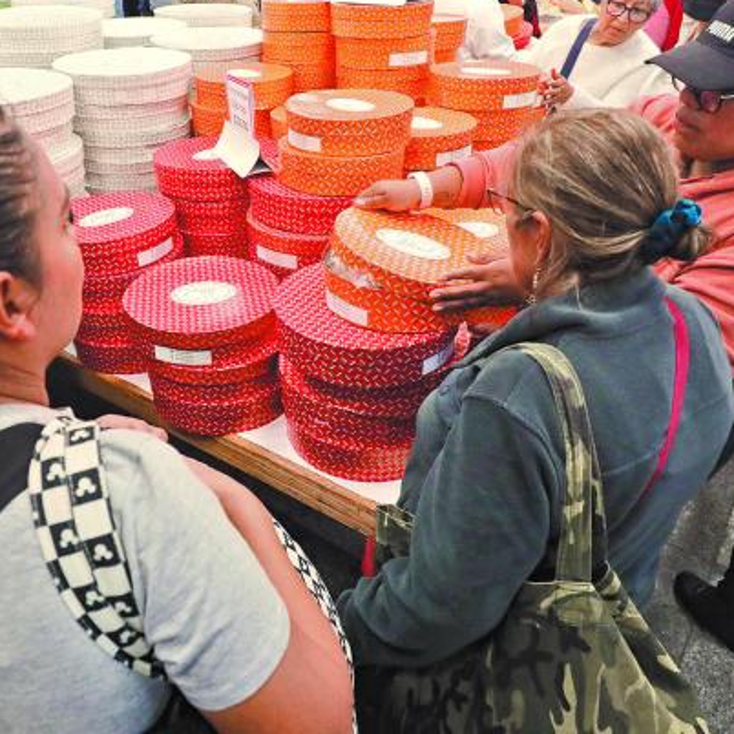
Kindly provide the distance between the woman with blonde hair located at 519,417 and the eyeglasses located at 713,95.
Approximately 63.5 cm.
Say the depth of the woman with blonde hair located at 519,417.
Approximately 77.3 cm.
